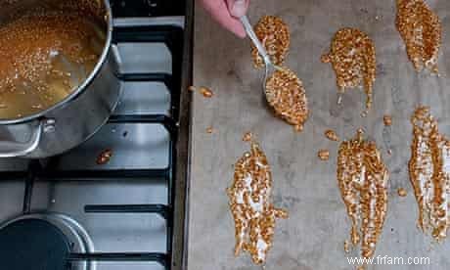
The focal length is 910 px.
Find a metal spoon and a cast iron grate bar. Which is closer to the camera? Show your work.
Metal spoon: pixel (260, 50), depth ≈ 87.5 cm
Cast iron grate bar: pixel (120, 257), depth ≈ 78.5 cm
Compare the depths: 78.5 < 87.5
Closer: cast iron grate bar
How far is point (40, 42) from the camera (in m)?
0.82
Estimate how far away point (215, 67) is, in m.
0.88
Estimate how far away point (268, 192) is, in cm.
83.4
